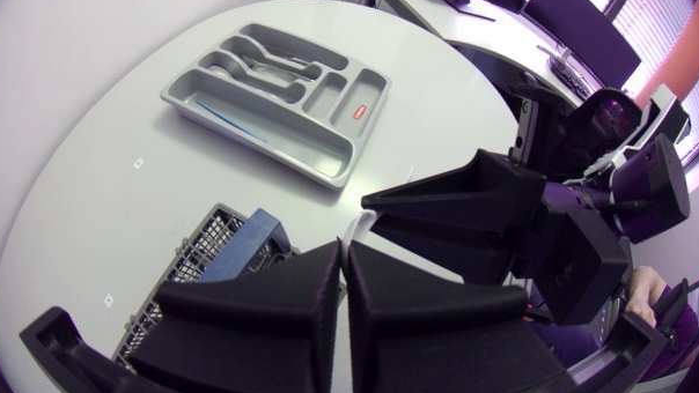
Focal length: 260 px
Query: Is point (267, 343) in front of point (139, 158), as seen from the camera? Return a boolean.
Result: True
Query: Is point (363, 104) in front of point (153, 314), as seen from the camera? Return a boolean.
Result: False
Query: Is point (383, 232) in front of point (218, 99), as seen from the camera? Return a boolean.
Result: True
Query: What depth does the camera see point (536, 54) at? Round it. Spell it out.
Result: Ninety-nine centimetres.
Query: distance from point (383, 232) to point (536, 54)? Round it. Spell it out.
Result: One hundred fifty-two centimetres.
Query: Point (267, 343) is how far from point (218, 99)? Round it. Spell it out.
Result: Forty-nine centimetres.
